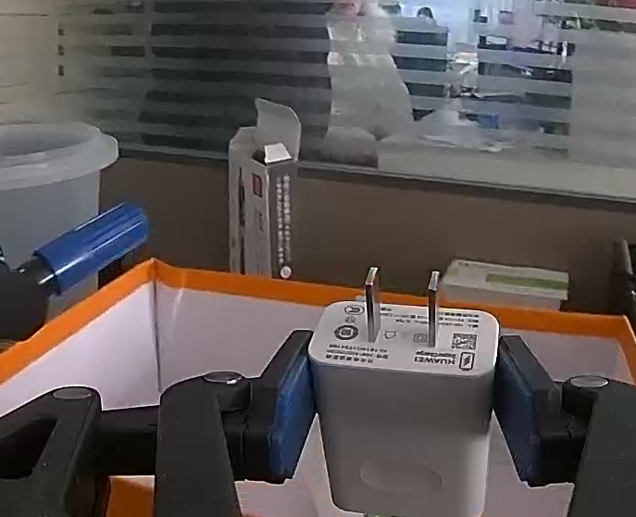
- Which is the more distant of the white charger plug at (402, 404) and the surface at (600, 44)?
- the surface at (600, 44)
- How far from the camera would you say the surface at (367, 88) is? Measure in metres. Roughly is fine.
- 0.53 metres
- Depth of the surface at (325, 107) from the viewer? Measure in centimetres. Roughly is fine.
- 55 centimetres
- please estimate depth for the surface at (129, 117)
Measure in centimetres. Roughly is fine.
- 62 centimetres
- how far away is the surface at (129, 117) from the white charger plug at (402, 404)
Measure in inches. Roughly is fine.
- 22 inches
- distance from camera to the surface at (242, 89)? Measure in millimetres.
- 570 millimetres
